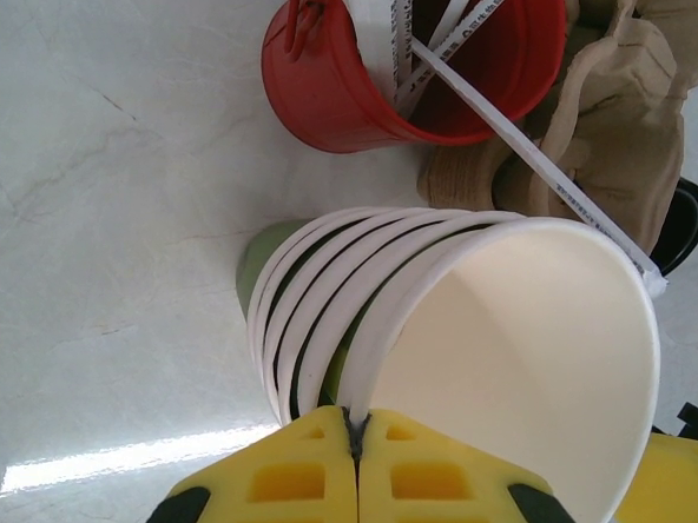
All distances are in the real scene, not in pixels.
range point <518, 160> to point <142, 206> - 187 millimetres
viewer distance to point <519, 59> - 199 millimetres
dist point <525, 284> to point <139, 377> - 208 millimetres
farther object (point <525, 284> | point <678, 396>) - point <678, 396>
